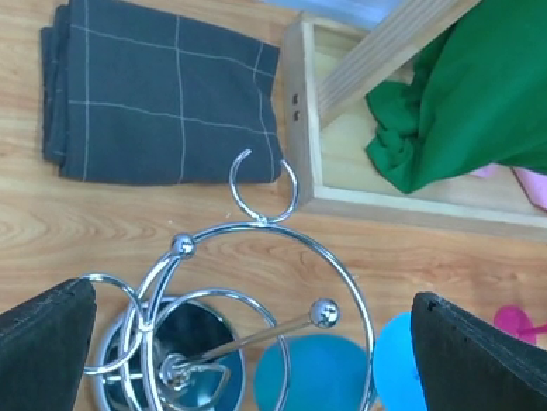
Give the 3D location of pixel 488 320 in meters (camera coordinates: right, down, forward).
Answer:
(0.274, 0.146, 0.704)

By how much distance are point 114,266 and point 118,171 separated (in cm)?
9.2

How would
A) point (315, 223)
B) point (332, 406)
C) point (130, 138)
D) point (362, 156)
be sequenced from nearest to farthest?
point (332, 406)
point (130, 138)
point (315, 223)
point (362, 156)

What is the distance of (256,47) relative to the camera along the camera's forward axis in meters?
0.630

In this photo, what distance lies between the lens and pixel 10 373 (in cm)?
9.7

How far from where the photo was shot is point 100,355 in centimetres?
47.0

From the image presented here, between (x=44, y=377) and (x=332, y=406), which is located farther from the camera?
(x=332, y=406)

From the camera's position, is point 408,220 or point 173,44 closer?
point 173,44

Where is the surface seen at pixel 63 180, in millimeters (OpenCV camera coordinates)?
(-201, -24, 520)

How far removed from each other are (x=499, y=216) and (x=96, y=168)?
490 millimetres

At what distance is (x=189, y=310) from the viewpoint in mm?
514

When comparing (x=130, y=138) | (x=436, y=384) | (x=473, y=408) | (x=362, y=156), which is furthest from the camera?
(x=362, y=156)

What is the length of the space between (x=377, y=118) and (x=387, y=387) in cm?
45.5

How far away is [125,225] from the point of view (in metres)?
0.532

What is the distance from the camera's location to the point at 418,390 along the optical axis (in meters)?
0.332

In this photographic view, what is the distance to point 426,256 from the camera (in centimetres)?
69.2

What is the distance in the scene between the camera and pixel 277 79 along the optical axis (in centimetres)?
66.7

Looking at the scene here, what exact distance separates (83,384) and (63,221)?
150 millimetres

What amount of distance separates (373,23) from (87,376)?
1.965 ft

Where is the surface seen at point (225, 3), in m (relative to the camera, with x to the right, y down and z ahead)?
(-0.059, -0.248, 0.681)

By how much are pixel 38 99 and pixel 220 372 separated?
0.319 meters

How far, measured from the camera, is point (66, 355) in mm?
126

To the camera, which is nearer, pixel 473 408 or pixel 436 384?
pixel 473 408
